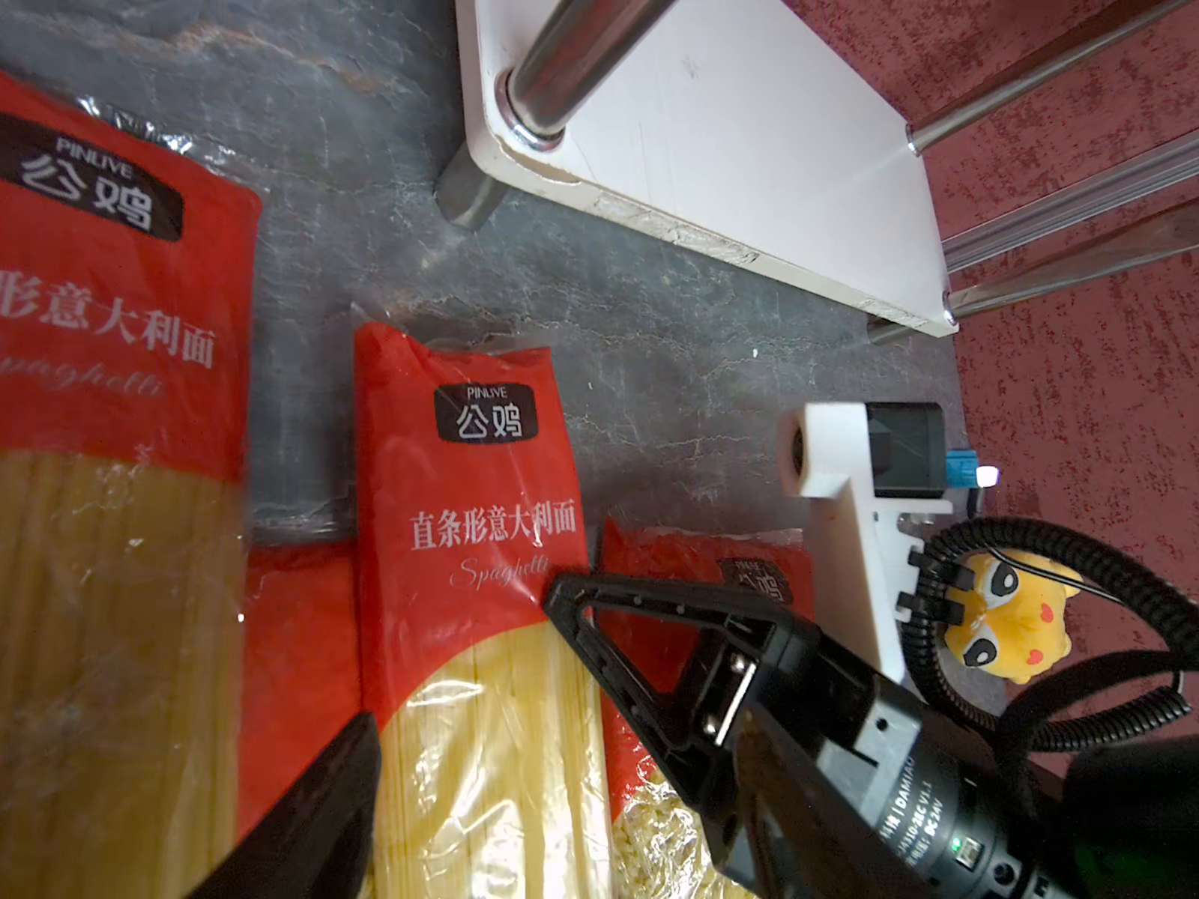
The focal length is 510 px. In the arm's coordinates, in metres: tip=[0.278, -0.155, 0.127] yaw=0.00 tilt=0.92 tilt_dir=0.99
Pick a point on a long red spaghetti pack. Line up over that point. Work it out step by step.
Long red spaghetti pack: pixel (481, 694)
Where the gripper would land: (400, 680)
Offset right in the picture ~ 0.030 m
Offset up in the picture ~ -0.007 m
Picture right, in the arm's axes = (cos(yaw), sin(yaw)) = (cos(0.00), sin(0.00)) = (1.000, 0.000)
Picture up, in the arm's axes = (-sin(yaw), cos(yaw)) = (0.000, 1.000)
Move = offset right * picture right + offset up * picture up = 0.030 * (1.000, 0.000) + (-0.007) * (0.000, 1.000) = (0.030, -0.007) m
Goal = tip + move = (0.278, -0.155) + (0.030, -0.007) = (0.308, -0.162) m
Length of the move = sqrt(0.030**2 + (-0.007)**2) = 0.031 m
Lined up before moving (within 0.02 m)? 0.031 >= 0.02, so no
